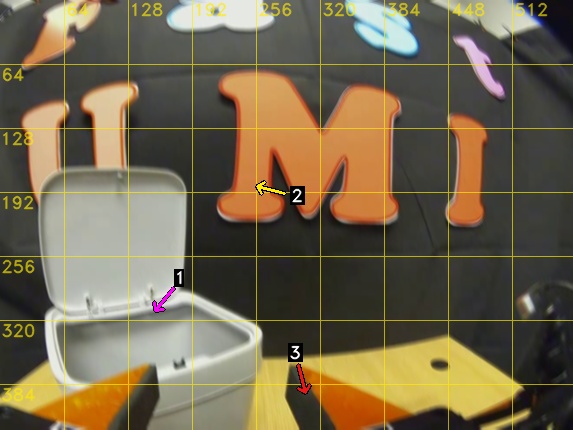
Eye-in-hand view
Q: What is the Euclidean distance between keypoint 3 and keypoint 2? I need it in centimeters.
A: 44.6
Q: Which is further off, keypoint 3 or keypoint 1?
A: keypoint 1
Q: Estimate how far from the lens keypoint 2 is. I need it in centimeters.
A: 51.9
